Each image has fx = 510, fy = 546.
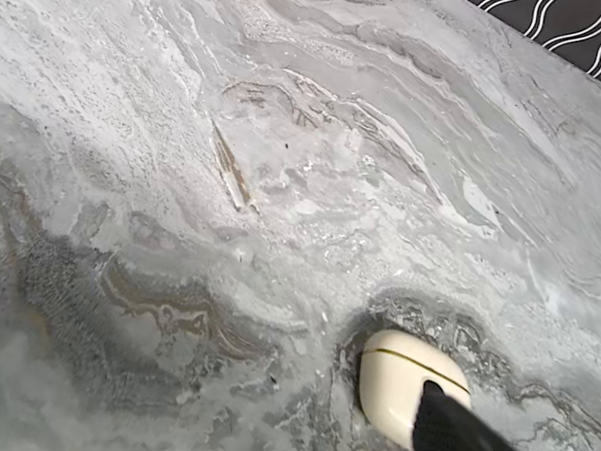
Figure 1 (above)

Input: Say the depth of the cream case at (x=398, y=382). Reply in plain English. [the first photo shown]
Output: The depth of the cream case at (x=398, y=382) is 258 millimeters.
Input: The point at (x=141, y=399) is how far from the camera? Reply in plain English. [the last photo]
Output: The point at (x=141, y=399) is at a depth of 209 millimeters.
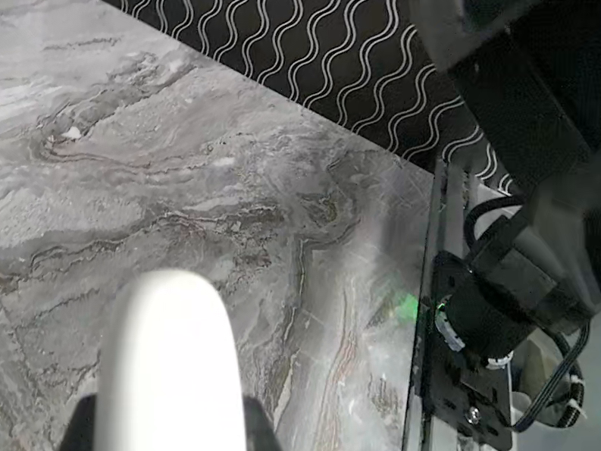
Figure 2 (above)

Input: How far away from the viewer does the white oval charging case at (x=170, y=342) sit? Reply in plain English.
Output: In this image, the depth of the white oval charging case at (x=170, y=342) is roughly 82 millimeters.
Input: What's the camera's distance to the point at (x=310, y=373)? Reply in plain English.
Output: The point at (x=310, y=373) has a depth from the camera of 462 millimeters.
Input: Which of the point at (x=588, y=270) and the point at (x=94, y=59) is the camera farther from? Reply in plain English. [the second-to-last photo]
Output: Comparing the point at (x=94, y=59) and the point at (x=588, y=270), the more distant object is the point at (x=588, y=270).
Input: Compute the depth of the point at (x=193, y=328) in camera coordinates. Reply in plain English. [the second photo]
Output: The depth of the point at (x=193, y=328) is 85 millimeters.
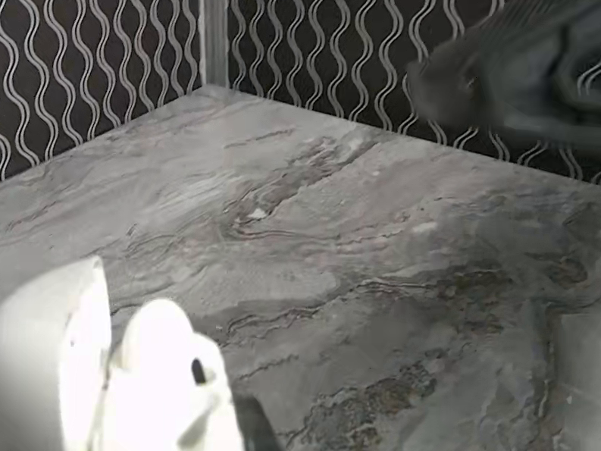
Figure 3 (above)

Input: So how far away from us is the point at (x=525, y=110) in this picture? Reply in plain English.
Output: The distance between the lens and the point at (x=525, y=110) is 110 millimeters.
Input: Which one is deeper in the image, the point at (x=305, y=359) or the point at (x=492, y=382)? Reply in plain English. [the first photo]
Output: Checking the point at (x=492, y=382) against the point at (x=305, y=359), the farther from the camera turns out to be the point at (x=492, y=382).
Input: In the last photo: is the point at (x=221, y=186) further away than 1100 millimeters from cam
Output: nope
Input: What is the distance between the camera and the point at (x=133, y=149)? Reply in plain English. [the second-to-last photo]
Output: Relative to the camera, the point at (x=133, y=149) sits at a depth of 544 millimeters.
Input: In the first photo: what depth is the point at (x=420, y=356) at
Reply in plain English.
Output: The point at (x=420, y=356) lies at roughly 268 millimeters from the camera.
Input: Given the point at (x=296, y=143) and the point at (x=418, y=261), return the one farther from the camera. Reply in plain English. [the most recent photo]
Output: Measured from the camera, the farther of the point at (x=296, y=143) and the point at (x=418, y=261) is the point at (x=296, y=143).
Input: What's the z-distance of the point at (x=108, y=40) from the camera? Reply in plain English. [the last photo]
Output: The point at (x=108, y=40) appears at a camera distance of 737 millimeters.
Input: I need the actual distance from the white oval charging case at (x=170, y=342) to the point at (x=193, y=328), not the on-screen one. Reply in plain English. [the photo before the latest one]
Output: The real-world distance between the white oval charging case at (x=170, y=342) and the point at (x=193, y=328) is approximately 4 millimeters.
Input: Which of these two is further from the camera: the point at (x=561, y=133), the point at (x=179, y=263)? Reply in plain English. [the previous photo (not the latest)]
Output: Looking at the point at (x=561, y=133) and the point at (x=179, y=263), the one further back is the point at (x=179, y=263).
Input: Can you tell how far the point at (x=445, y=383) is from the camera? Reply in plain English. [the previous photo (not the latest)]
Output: The distance from the camera to the point at (x=445, y=383) is 506 millimeters.
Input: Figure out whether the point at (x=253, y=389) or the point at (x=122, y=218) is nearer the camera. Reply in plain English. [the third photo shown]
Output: Measured from the camera, the closer of the point at (x=122, y=218) and the point at (x=253, y=389) is the point at (x=253, y=389).
